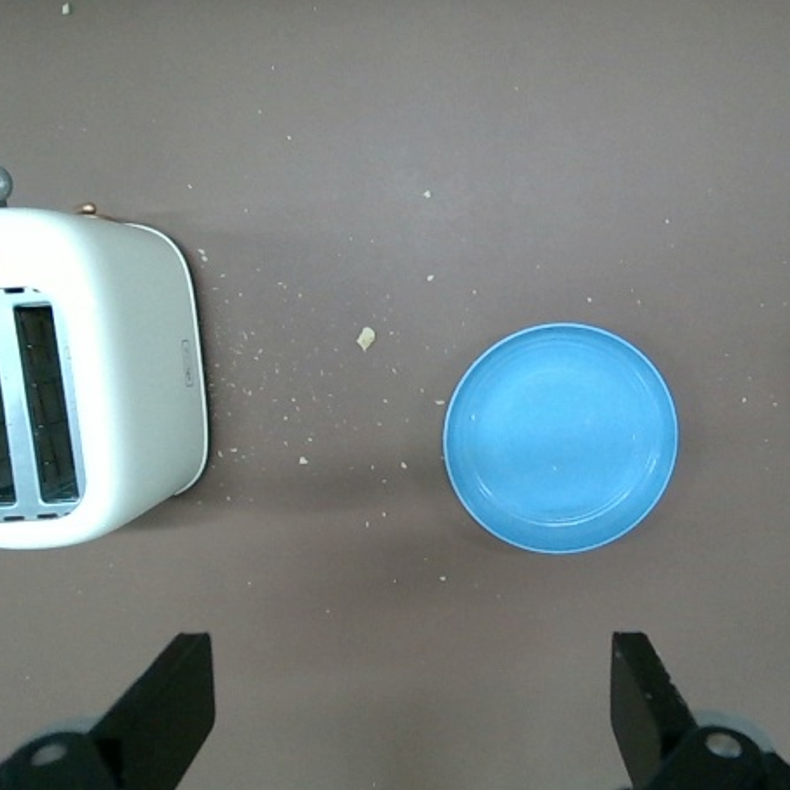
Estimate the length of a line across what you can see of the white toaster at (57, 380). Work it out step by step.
True span ≈ 21.1 cm
Edges: (38, 210), (75, 541)
Apparent span = √((75 - 38)² + (541 - 210)²) = 333 px
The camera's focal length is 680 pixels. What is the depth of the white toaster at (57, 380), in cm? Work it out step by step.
Distance = focal length · true span / apparent span = 680 · 21.1 / 333 = 43.1 cm
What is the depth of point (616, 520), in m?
0.589
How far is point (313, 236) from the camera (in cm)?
57.1
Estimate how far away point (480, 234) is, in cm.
57.2
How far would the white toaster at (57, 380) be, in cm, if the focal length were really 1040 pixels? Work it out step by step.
Distance = focal length · true span / apparent span = 1040 · 21.1 / 333 = 65.9 cm
